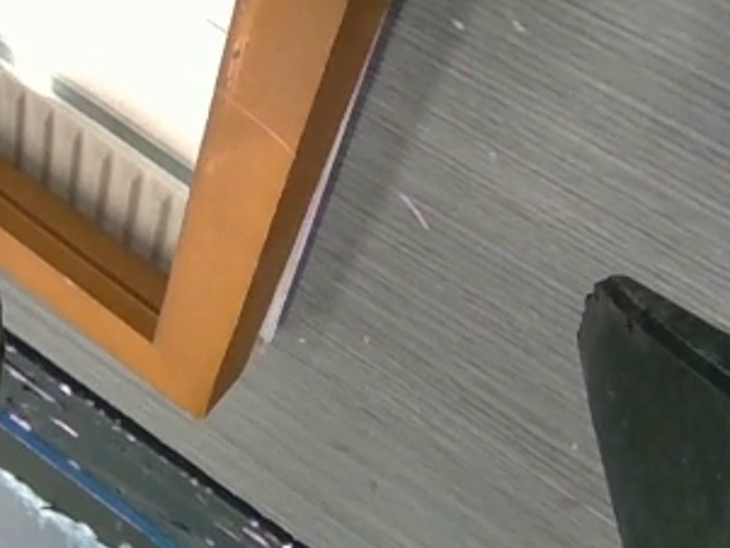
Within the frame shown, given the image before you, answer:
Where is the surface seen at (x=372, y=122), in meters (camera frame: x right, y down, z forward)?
(0.001, -0.032, 0.217)

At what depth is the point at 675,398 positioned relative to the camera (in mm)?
116

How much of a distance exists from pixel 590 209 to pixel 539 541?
0.119 m

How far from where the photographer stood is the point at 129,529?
17.29 inches

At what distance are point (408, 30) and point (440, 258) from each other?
0.189 ft

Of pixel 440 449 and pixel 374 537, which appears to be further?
pixel 374 537

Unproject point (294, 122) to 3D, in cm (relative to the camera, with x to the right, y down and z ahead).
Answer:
(-1.3, -2.8, 18.9)

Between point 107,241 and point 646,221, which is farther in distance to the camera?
point 107,241

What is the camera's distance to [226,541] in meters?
0.402

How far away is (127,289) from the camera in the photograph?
0.280 m

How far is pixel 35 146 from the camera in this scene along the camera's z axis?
0.285 meters

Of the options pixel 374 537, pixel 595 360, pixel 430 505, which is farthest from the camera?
pixel 374 537

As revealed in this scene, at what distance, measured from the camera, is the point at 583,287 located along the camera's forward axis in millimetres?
217

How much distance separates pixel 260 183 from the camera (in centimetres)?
20.4

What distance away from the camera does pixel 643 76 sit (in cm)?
17.7

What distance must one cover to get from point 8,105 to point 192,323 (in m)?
0.085

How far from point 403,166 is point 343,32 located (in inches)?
2.10

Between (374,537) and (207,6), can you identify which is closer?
(207,6)

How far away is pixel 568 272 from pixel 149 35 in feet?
0.343

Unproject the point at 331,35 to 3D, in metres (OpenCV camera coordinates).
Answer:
(-0.006, -0.040, 0.172)

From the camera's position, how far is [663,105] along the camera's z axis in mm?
179

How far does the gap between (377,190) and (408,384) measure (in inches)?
2.48

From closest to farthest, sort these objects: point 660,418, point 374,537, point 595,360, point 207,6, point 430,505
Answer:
point 660,418 → point 595,360 → point 207,6 → point 430,505 → point 374,537
